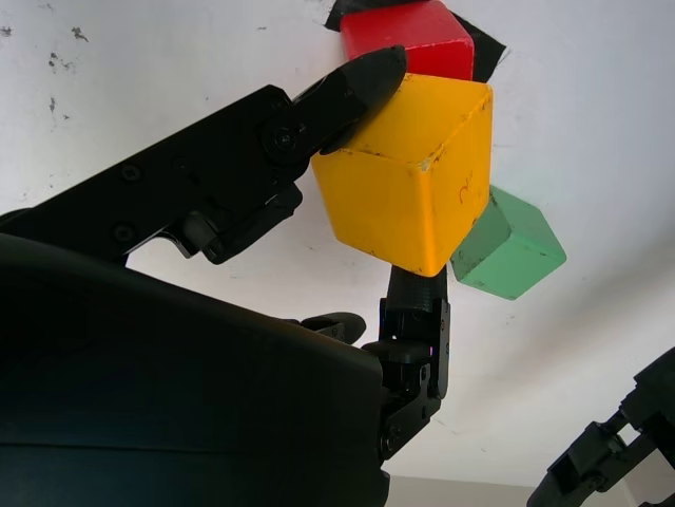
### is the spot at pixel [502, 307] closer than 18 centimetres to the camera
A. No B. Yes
A. No

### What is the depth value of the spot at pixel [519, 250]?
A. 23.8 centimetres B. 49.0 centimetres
A. 23.8 centimetres

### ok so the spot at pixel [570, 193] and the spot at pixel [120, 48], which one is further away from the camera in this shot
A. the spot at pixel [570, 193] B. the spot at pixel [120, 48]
A. the spot at pixel [570, 193]

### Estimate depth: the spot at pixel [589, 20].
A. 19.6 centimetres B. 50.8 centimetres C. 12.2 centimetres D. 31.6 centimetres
A. 19.6 centimetres

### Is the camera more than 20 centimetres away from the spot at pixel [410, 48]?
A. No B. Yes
A. No

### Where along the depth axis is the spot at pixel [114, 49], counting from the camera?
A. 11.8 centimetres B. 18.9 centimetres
B. 18.9 centimetres

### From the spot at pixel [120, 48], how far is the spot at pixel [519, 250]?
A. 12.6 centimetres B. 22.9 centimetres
B. 22.9 centimetres

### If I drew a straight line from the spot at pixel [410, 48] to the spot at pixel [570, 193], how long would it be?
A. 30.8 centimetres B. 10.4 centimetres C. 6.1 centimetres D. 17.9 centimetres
D. 17.9 centimetres

